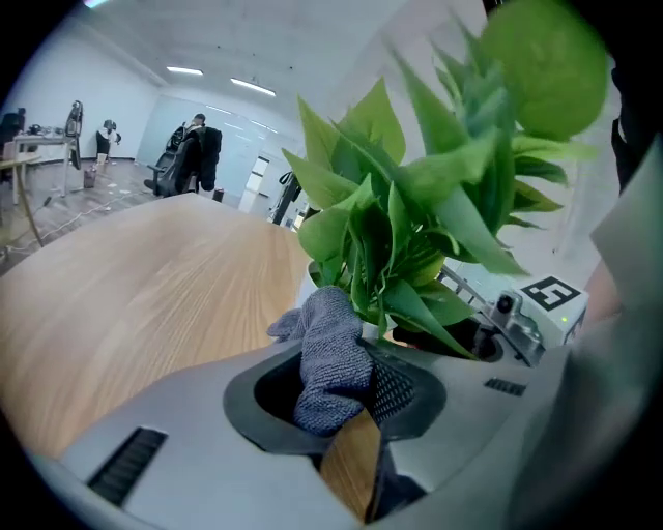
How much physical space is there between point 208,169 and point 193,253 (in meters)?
1.817

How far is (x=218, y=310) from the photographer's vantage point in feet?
0.539

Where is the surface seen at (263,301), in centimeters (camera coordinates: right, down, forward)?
(-10.0, 5.5, 22.0)

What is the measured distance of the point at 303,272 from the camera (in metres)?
0.367

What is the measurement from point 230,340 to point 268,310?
7.3cm

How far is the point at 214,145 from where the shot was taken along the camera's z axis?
112.3 centimetres

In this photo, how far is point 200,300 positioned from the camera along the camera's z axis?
0.160 m

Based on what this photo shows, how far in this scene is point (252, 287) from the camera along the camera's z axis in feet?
0.769

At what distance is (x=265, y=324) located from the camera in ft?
0.608

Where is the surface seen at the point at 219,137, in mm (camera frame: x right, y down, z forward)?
(-1121, -1287, 1107)

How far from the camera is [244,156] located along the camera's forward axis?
3.771m

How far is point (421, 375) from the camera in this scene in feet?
0.175

